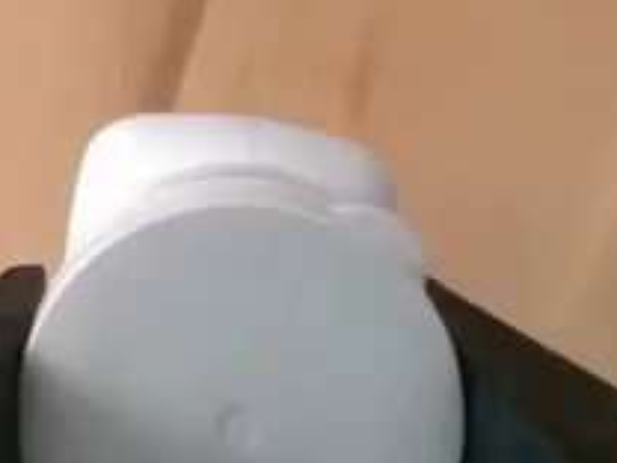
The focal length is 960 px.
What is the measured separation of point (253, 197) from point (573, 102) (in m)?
0.117

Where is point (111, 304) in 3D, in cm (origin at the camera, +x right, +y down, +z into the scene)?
(-1.7, 0.6, 8.1)

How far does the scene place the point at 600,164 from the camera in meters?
0.190

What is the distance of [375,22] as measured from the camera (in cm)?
18.2

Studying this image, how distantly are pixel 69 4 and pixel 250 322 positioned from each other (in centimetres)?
11.9

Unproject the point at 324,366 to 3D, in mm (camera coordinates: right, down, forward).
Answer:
(1, 11, 84)

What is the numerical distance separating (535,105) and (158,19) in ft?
0.238

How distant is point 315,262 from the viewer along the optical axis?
0.082 metres

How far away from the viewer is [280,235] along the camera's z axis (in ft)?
0.268

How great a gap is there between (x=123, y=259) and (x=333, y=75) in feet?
0.365

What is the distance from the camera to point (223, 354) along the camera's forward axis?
3.26 inches

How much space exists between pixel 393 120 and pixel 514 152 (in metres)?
0.023

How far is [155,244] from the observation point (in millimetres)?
81

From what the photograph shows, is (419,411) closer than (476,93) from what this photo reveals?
Yes

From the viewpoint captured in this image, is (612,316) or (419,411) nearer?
(419,411)

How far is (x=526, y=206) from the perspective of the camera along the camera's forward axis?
19.4 centimetres

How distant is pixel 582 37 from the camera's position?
182mm

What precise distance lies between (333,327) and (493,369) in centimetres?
1.4

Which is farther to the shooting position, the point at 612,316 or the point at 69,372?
the point at 612,316

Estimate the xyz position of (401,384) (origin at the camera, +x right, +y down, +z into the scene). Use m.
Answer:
(0.007, 0.013, 0.085)

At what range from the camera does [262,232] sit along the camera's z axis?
3.21 inches
